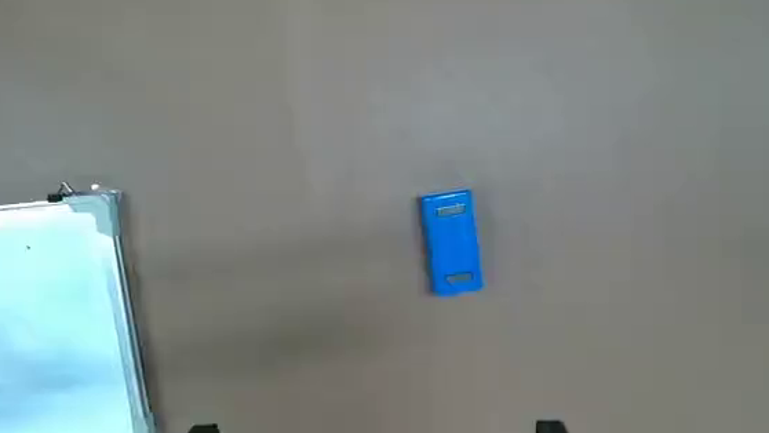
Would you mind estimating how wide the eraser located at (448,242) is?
I'd say 60 mm.

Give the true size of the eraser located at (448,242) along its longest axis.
I'd put the eraser located at (448,242) at 111 mm.

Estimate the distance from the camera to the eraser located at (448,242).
Looks like 562 mm.

